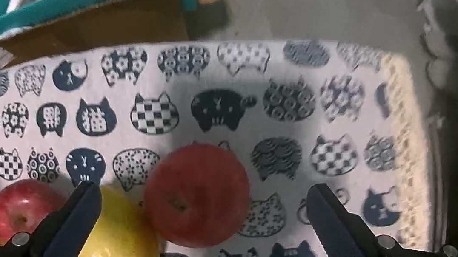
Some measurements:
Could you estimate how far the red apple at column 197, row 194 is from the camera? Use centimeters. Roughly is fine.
~15 cm
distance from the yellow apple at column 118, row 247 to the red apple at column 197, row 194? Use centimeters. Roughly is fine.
~6 cm
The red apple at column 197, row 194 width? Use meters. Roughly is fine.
~0.07 m
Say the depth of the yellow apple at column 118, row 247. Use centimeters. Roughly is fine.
~14 cm
